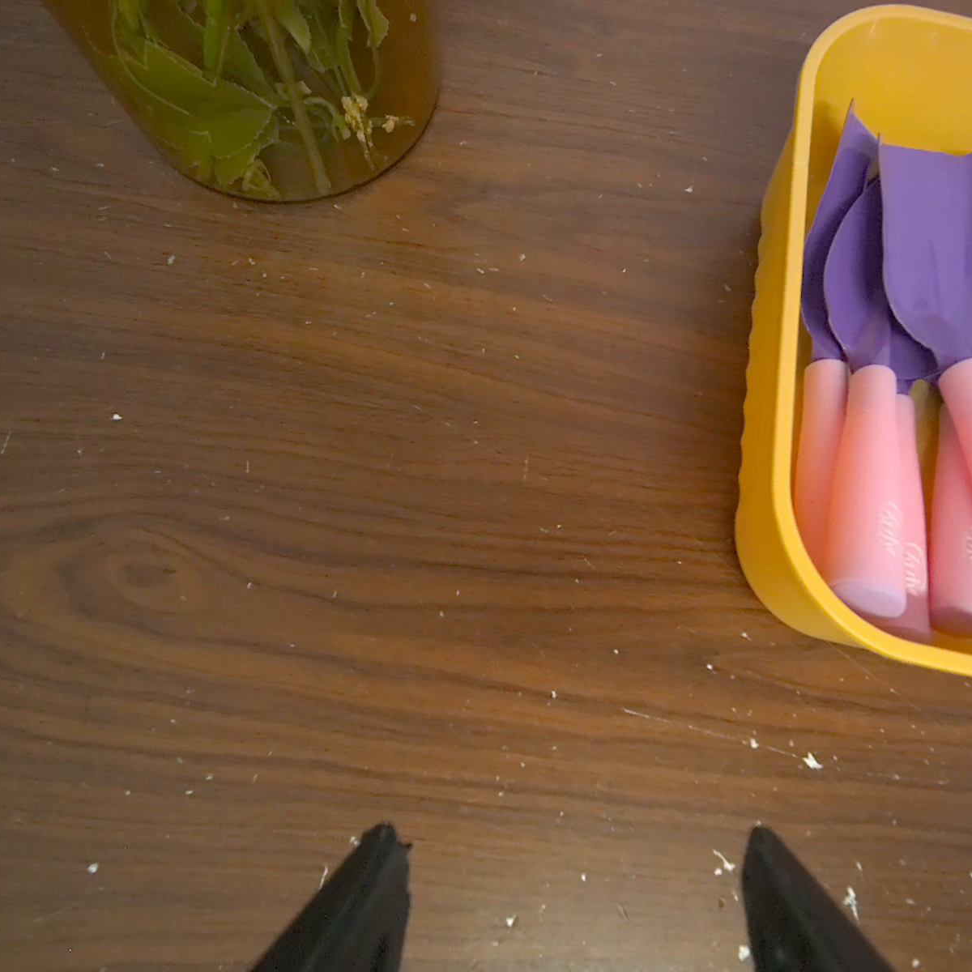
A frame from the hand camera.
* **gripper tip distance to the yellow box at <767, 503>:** 0.121 metres.
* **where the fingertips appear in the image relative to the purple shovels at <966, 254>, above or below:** Below.
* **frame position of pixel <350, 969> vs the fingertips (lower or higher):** Lower.
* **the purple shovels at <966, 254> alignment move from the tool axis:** Right 0.176 metres and up 0.074 metres.
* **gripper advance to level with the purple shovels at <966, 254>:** 0.196 metres.
